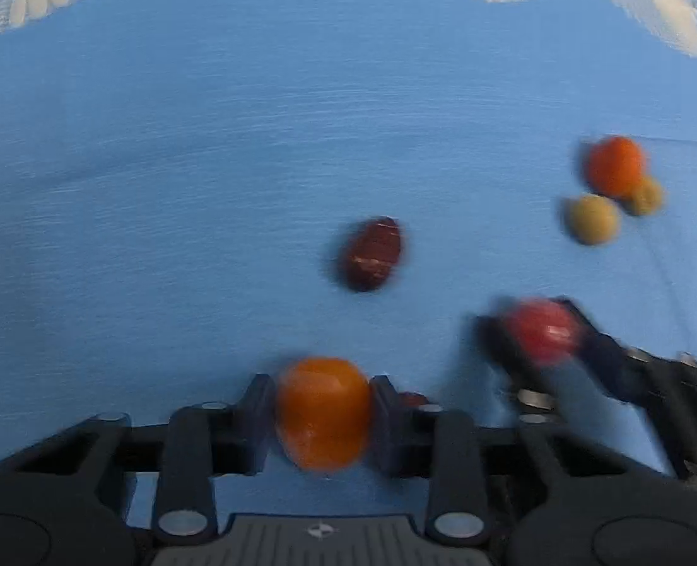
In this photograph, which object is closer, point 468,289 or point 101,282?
point 101,282

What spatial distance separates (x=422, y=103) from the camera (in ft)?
0.750

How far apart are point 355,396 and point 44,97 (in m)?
0.194

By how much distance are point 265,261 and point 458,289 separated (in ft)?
0.275

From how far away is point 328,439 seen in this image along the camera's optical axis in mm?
138

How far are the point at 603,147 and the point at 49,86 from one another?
0.993 feet

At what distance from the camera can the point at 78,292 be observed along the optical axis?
0.522 ft

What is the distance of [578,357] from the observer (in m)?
0.186

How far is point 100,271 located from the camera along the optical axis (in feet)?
0.537

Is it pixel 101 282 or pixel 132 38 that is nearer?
pixel 101 282

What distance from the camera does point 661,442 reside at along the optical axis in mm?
150

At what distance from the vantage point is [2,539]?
45 mm

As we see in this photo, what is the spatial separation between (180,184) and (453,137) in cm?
13.5

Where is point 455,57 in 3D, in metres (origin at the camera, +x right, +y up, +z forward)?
(0.064, 0.131, 0.247)

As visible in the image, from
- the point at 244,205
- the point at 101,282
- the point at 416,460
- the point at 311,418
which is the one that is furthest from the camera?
the point at 244,205

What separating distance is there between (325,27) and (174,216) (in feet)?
0.446

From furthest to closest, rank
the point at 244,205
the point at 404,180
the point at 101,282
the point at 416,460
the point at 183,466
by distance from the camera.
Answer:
the point at 404,180
the point at 244,205
the point at 101,282
the point at 416,460
the point at 183,466

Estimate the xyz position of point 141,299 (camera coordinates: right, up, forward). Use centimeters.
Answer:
(-7.8, -0.6, 16.5)

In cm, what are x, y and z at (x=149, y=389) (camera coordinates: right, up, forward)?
(-7.2, -3.9, 15.6)

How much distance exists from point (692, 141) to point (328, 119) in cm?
31.8

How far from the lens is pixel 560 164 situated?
0.243 meters

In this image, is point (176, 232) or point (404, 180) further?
point (404, 180)

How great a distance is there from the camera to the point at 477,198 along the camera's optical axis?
219mm
